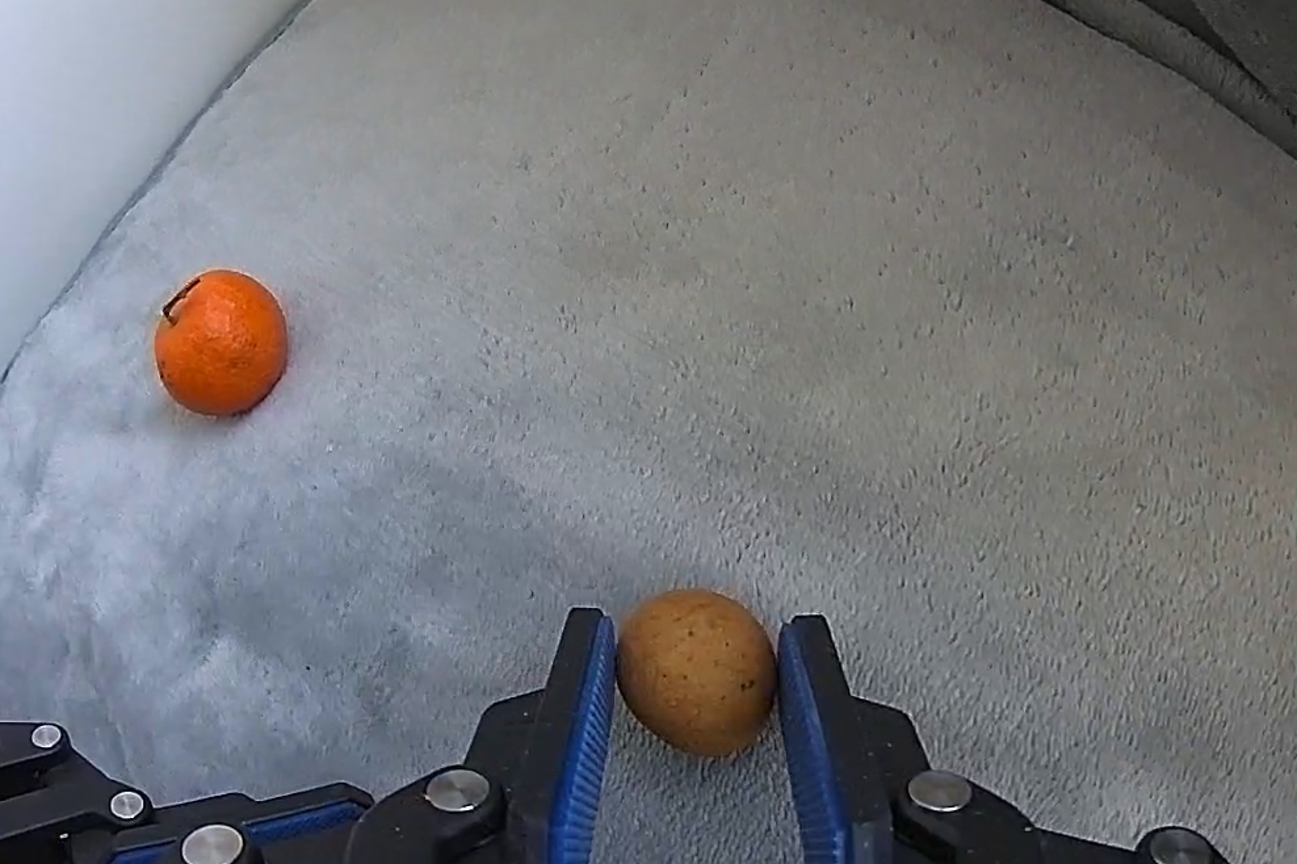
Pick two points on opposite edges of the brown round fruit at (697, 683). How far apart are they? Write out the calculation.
Real size ≈ 2.6 cm
Edge pixels: (697, 588), (697, 755)
Size in the image = 755 - 588 = 167 px
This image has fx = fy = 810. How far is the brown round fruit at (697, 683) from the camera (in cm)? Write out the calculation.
Depth = focal length × real size / size in the image = 810 × 2.6 / 167 = 12.6 cm
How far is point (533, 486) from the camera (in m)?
0.156
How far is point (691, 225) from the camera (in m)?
0.167
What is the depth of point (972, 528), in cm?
13.1
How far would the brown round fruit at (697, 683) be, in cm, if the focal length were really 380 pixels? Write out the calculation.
Depth = focal length × real size / size in the image = 380 × 2.6 / 167 = 5.9 cm
